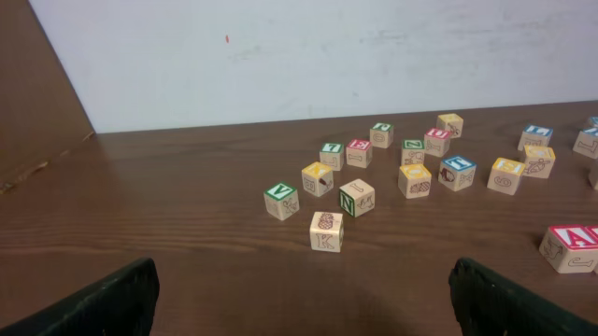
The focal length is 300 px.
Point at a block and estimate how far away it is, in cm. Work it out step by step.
Position in the image: (358, 194)
Endpoints: (340, 206), (373, 189)
Span in the image = √((373 − 340)² + (206 − 189)²) = 37 px
Actual span ≈ 4.5 cm
Distance from the camera = focal length × actual span ÷ span in the image = 300 × 4.5 ÷ 37 = 36.5 cm
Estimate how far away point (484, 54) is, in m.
0.532
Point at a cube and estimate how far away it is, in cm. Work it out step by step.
Position in the image: (570, 243)
Endpoints: (568, 226), (568, 273)
Span in the image = 273 − 226 = 47 px
Actual span ≈ 4.1 cm
Distance from the camera = focal length × actual span ÷ span in the image = 300 × 4.1 ÷ 47 = 26.2 cm
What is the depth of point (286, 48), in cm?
55.7
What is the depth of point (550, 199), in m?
0.348
